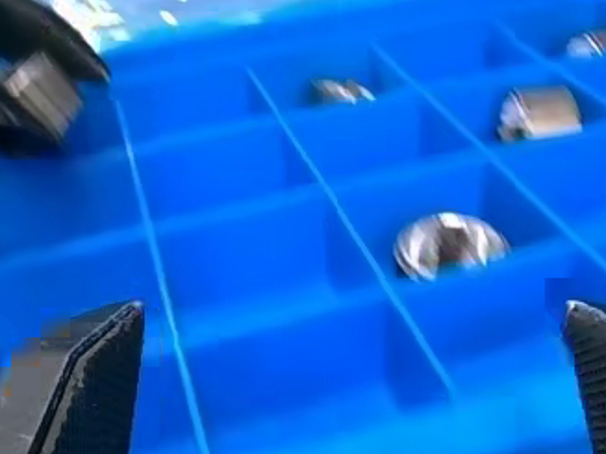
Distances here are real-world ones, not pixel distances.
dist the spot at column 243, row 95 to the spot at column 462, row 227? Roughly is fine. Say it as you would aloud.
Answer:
one hundred seventeen millimetres
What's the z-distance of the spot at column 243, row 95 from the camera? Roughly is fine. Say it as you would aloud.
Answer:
two hundred ninety-one millimetres
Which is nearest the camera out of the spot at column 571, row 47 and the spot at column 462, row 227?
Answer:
the spot at column 462, row 227
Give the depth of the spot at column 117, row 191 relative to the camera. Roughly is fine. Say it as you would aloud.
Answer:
two hundred forty-two millimetres
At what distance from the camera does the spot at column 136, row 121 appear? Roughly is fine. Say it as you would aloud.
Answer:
two hundred seventy-nine millimetres
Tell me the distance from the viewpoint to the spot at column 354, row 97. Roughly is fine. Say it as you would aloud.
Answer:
two hundred eighty-three millimetres
